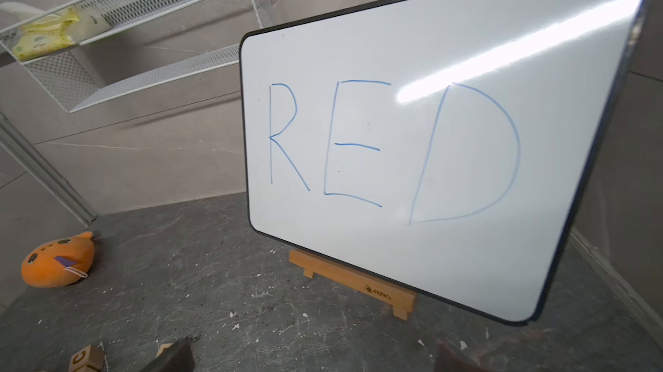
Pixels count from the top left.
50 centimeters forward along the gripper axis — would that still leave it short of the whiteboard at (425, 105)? no
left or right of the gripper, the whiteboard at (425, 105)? right
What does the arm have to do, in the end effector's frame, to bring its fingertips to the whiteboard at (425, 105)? 10.4 centimeters right, then 6.4 centimeters up, then 20.5 centimeters forward
